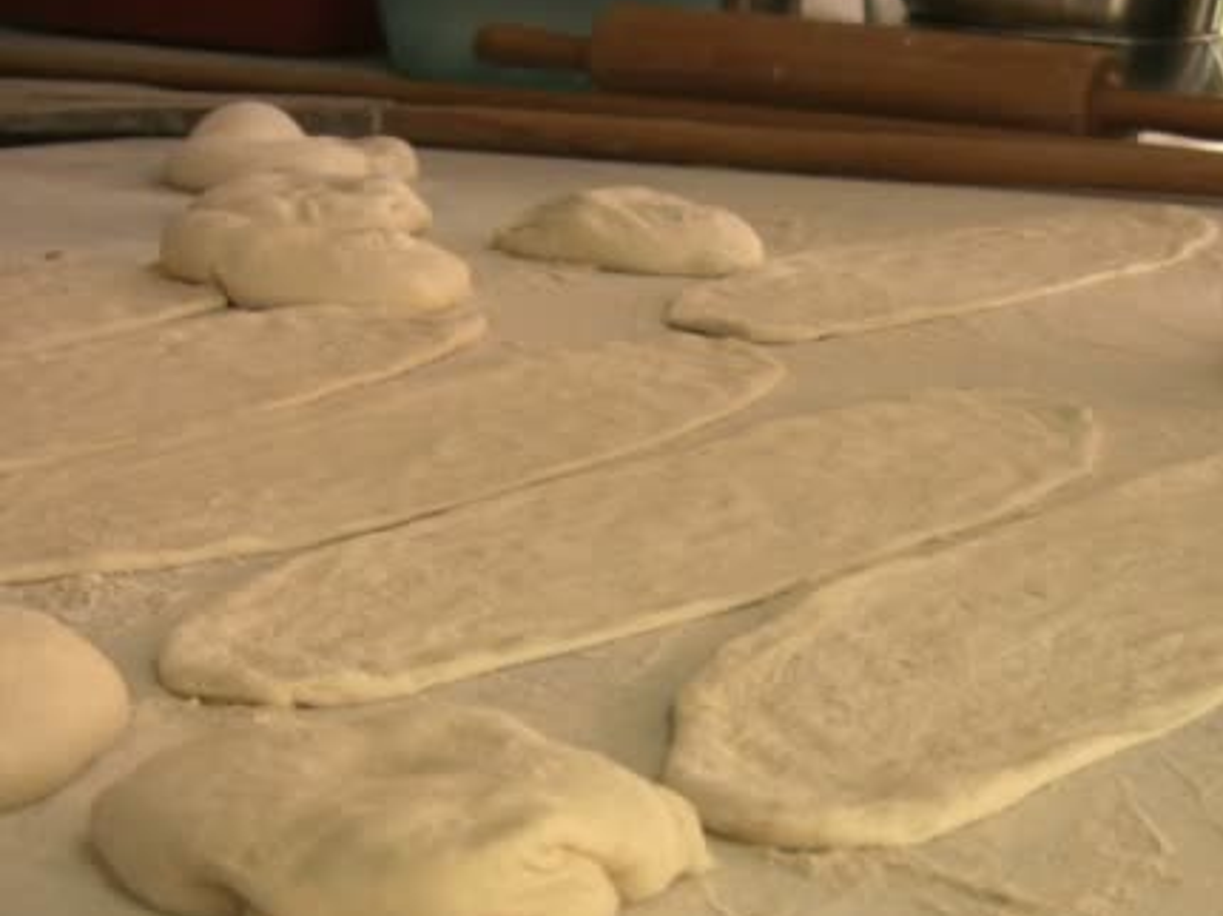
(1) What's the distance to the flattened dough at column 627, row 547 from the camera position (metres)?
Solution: 1.613 metres
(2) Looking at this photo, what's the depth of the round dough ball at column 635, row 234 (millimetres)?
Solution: 2047 millimetres
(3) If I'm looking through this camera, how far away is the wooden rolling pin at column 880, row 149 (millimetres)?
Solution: 2341 millimetres
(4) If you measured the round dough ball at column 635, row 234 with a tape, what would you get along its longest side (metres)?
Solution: 0.147 metres
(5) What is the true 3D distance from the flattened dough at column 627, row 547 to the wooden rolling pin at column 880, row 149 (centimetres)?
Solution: 77.4 centimetres
